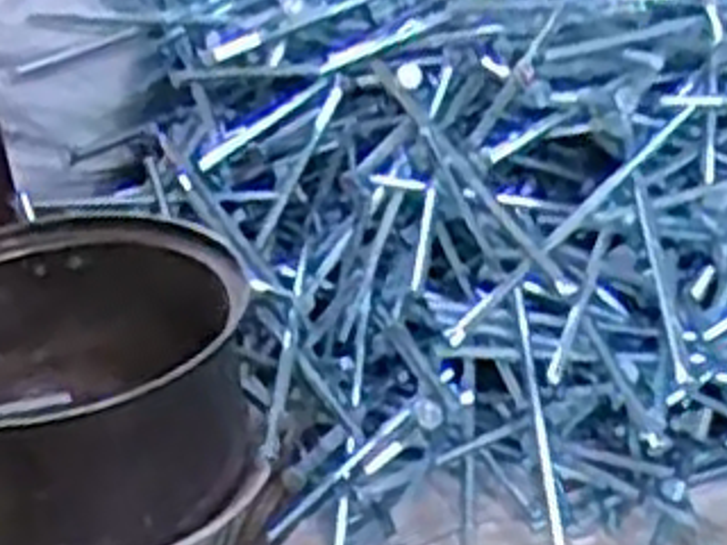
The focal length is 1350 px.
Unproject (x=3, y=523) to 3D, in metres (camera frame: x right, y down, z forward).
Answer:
(-0.138, 0.096, 0.499)

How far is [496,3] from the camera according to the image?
1.980 ft

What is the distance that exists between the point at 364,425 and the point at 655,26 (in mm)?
218

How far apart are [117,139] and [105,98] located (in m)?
0.028

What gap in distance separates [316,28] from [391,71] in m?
0.055

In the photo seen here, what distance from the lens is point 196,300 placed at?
23.84 inches

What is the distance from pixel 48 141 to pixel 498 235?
0.830 ft

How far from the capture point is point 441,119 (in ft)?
2.087

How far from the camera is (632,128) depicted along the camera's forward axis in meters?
0.598

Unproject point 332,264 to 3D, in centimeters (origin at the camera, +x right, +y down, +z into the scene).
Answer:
(-1.5, -0.4, 65.2)

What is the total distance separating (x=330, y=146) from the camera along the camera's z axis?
67.9 cm

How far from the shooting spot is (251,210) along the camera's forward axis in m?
0.683

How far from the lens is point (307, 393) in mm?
625

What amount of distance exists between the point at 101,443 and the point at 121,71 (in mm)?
282

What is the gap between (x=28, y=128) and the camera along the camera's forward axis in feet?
2.324

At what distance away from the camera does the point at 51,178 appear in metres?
0.732

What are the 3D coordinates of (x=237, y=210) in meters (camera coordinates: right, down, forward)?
(-0.064, -0.031, 0.683)

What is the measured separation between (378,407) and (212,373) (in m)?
0.139
